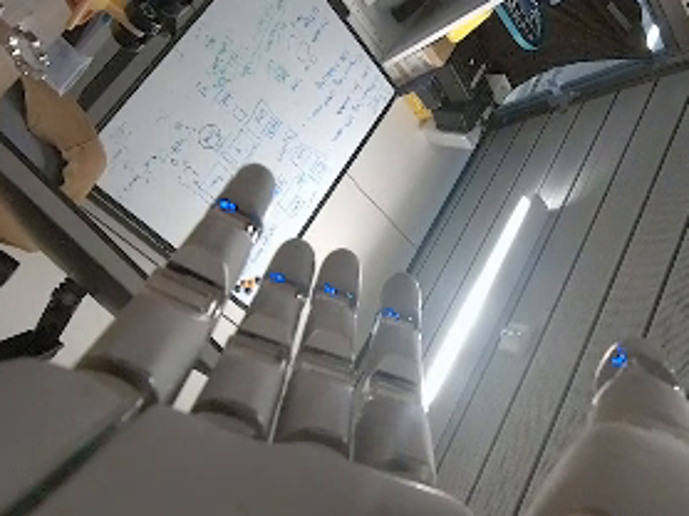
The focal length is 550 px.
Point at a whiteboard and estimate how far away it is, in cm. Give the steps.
Location: (266, 95)
Edge pixels: (156, 232), (339, 20)
Size in the image = sqrt((339 - 156)^2 + (232 - 20)^2) = 280 px
Actual size: about 107.7 cm
Depth = focal length * actual size / size in the image = 550 * 107.7 / 280 = 211.6 cm
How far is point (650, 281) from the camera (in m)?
1.849
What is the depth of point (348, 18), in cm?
228.3
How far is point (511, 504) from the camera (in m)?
1.748
